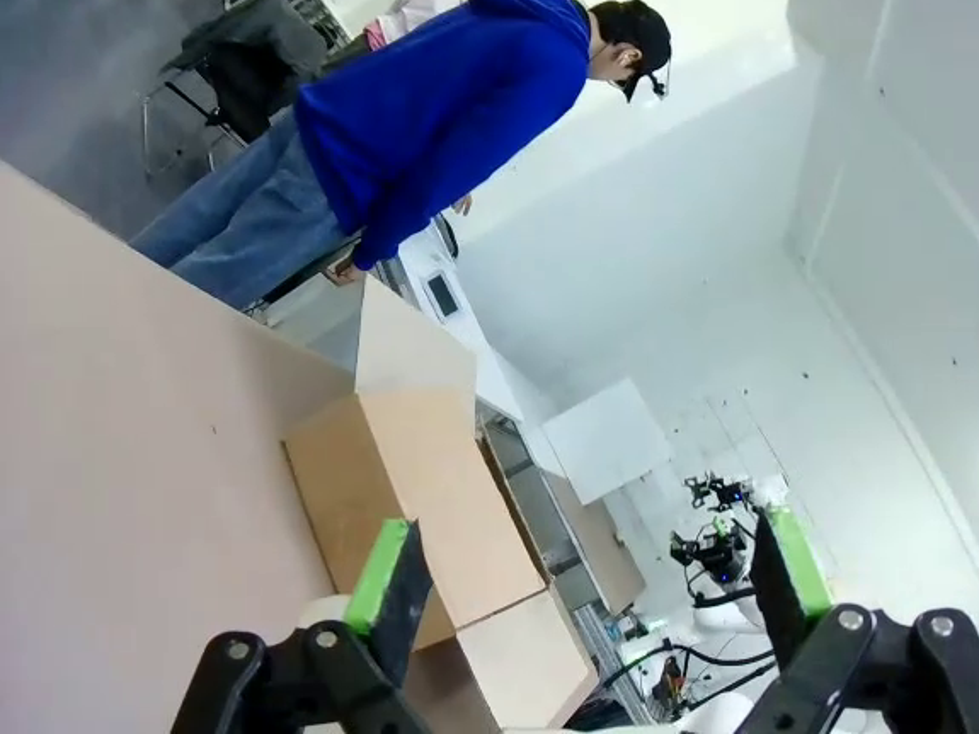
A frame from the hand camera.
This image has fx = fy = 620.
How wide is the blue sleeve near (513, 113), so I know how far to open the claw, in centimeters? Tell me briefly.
In reality, the blue sleeve near (513, 113) is 12.2 cm wide.
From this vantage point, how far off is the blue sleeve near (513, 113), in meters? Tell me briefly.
The range from the camera to the blue sleeve near (513, 113) is 1.162 m.
